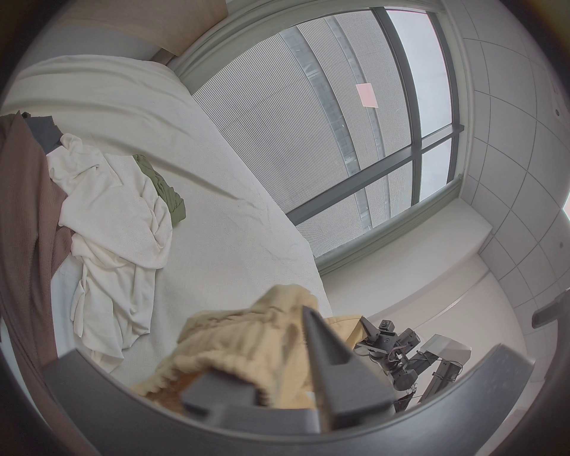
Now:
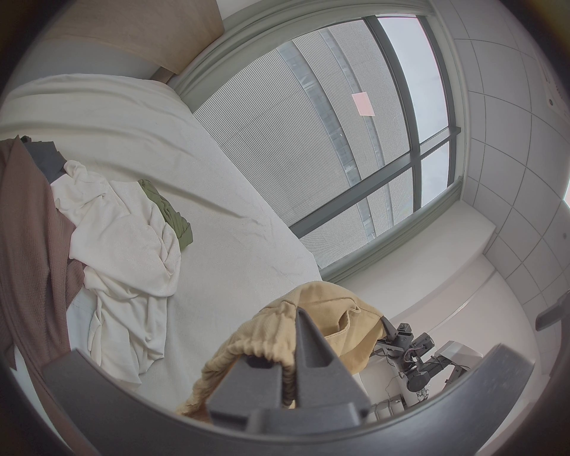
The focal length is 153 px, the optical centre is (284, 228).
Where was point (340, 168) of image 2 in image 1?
[340, 159]
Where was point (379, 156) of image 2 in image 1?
[380, 149]
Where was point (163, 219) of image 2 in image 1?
[155, 193]
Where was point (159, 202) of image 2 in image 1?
[153, 176]
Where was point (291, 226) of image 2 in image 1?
[288, 213]
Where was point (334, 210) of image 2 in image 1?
[331, 198]
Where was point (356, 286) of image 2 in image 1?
[350, 276]
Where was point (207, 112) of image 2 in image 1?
[206, 94]
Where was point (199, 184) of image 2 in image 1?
[195, 163]
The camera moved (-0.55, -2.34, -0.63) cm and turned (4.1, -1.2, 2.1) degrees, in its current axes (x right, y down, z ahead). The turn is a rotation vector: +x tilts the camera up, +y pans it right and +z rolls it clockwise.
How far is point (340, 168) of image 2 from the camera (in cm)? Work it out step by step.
Match in image 1: (340, 159)
Lens distortion: too large to triangulate
Estimated depth ~ 132.0 cm
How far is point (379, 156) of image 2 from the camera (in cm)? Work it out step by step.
Match in image 1: (380, 149)
Lens distortion: too large to triangulate
Estimated depth ~ 130.3 cm
